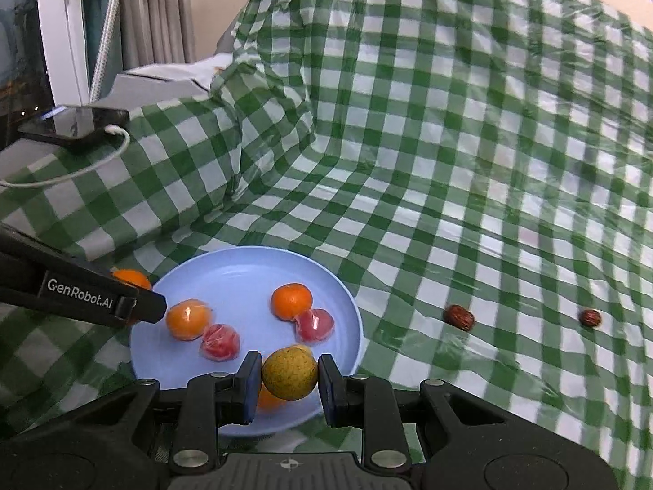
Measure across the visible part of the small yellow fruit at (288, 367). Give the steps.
Actual span: about 2.2 cm
Edge pixels: (284, 348), (295, 400)
Span in the image = sqrt((295 - 284)^2 + (400 - 348)^2) = 53 px
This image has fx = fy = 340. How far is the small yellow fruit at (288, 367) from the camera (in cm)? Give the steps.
Depth = focal length * actual span / span in the image = 340 * 2.2 / 53 = 14.1 cm
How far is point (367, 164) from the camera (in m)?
0.51
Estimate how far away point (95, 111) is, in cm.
29.8
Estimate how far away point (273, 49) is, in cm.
50.4
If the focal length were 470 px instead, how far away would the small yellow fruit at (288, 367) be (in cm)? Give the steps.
Depth = focal length * actual span / span in the image = 470 * 2.2 / 53 = 19.5 cm
